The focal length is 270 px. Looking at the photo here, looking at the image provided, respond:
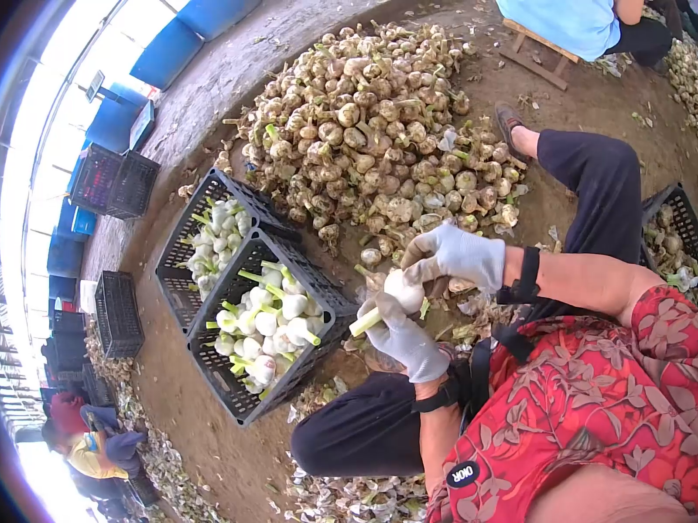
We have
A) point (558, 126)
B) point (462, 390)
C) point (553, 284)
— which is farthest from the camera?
point (558, 126)

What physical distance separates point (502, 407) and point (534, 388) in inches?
1.71

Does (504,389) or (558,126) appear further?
(558,126)

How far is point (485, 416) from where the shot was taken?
245 mm

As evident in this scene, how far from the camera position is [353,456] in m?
0.319

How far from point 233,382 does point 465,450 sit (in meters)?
0.640

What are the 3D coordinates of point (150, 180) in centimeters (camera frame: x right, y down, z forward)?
(-93.0, -35.5, 94.3)

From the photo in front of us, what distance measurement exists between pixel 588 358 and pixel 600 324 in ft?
0.451

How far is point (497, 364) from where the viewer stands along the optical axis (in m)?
0.331

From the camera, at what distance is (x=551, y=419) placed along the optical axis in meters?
0.171

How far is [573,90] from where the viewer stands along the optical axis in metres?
0.507

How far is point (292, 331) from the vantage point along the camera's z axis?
1.775 ft

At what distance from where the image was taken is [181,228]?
0.722 meters

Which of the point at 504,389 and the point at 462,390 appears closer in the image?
the point at 504,389

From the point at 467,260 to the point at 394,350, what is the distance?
0.475 ft

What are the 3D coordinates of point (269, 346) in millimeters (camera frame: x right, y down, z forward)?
(-190, 199, 592)

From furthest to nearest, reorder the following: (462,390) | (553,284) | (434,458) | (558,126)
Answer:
1. (558,126)
2. (462,390)
3. (434,458)
4. (553,284)

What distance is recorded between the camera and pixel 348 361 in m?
0.708

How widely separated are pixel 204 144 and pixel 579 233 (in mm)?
1259

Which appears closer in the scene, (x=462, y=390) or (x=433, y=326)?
(x=462, y=390)

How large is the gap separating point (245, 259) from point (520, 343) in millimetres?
617

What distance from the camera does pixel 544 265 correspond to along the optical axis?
0.809 ft

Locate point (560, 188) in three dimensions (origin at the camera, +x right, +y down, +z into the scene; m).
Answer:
(0.579, -0.203, 0.553)
